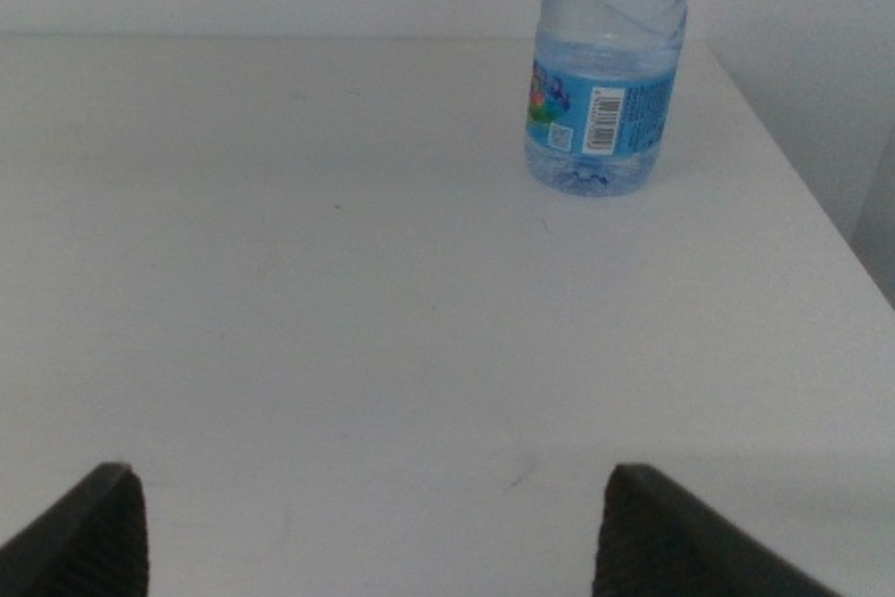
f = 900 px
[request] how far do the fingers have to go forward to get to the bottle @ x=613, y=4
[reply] about 306 mm
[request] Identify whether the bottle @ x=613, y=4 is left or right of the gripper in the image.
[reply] right
